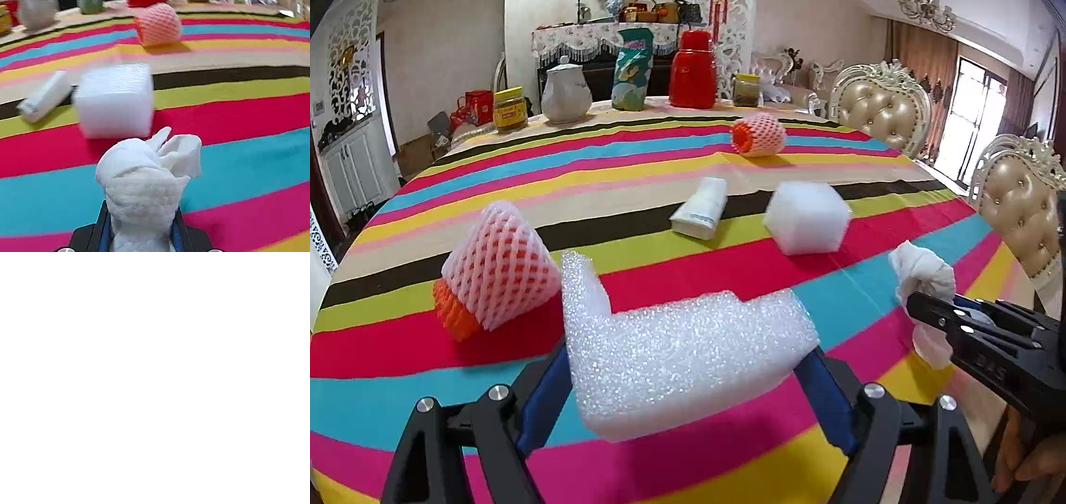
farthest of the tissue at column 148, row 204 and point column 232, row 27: point column 232, row 27
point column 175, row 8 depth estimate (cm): 70.6
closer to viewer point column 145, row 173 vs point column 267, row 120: point column 145, row 173
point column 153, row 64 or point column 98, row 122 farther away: point column 153, row 64
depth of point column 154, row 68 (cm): 35.9
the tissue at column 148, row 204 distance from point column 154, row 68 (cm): 28.9
